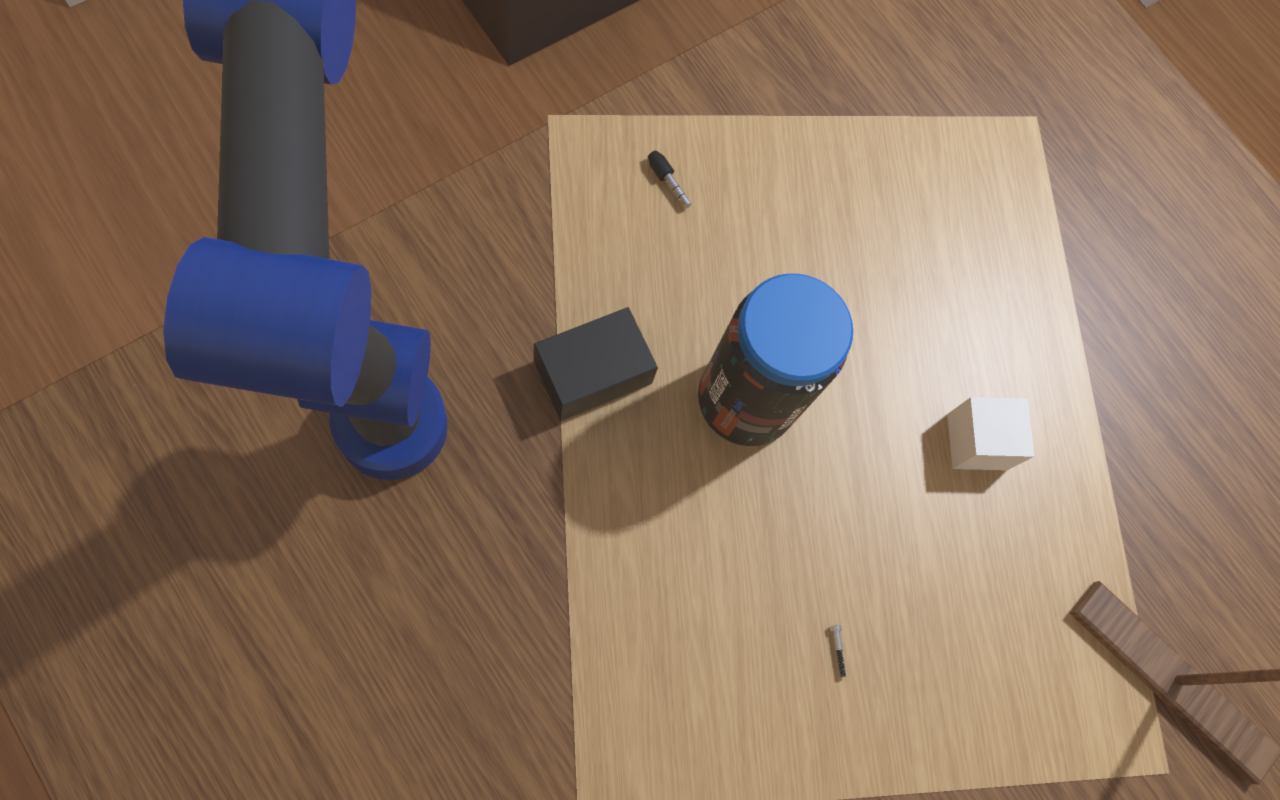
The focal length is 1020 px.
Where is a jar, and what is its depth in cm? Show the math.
Location: (775, 358)
Edge pixels: (723, 334), (826, 387)
Span in the image = sqrt((826 - 723)^2 + (387 - 334)^2) = 116 px
True span: about 6.8 cm
Depth = focal length * true span / span in the image = 1020 * 6.8 / 116 = 59.8 cm
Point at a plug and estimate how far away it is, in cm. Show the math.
Location: (666, 175)
Edge pixels: (651, 152), (688, 207)
Span in the image = sqrt((688 - 651)^2 + (207 - 152)^2) = 66 px
True span: about 5.1 cm
Depth = focal length * true span / span in the image = 1020 * 5.1 / 66 = 78.8 cm
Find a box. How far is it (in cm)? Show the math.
Location: (594, 363)
Edge pixels: (544, 383), (645, 342)
Span in the image = sqrt((645 - 544)^2 + (383 - 342)^2) = 109 px
True span: about 7.5 cm
Depth = focal length * true span / span in the image = 1020 * 7.5 / 109 = 70.2 cm
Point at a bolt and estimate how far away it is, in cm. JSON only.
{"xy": [838, 648], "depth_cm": 67.9}
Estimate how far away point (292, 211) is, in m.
0.403
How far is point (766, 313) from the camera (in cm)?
59.1
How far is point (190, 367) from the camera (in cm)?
38.1
